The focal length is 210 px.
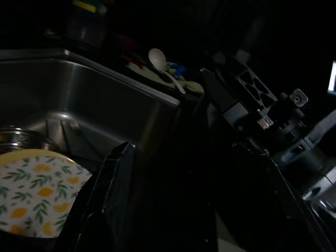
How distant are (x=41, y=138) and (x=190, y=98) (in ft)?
1.341

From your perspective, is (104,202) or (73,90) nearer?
(104,202)

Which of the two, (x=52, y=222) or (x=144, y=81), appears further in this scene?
(x=144, y=81)

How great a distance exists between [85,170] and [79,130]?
0.271 m

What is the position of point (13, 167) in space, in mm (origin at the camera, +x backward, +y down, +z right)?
(-334, 74, -245)

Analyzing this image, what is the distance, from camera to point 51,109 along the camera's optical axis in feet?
1.932

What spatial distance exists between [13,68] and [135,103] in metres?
0.290

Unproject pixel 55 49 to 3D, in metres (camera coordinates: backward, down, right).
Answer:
(-0.568, -0.191, -0.300)

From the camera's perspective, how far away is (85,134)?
0.623m

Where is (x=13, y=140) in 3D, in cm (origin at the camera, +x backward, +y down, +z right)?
(-42.2, 3.9, -30.9)

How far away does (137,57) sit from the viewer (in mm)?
782

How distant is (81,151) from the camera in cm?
57.0

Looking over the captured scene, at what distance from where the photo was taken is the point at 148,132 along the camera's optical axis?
619 mm

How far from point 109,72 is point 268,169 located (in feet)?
1.950

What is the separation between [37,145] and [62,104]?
0.194 metres

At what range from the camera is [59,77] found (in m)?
0.571

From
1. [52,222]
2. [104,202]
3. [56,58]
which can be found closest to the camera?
[104,202]

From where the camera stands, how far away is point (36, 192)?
316 mm

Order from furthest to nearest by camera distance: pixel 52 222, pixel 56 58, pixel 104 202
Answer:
pixel 56 58
pixel 52 222
pixel 104 202

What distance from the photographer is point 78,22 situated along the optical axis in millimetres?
680

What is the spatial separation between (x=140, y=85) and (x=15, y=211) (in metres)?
0.419

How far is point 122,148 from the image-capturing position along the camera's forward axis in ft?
0.330

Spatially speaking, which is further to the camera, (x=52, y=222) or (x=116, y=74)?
(x=116, y=74)
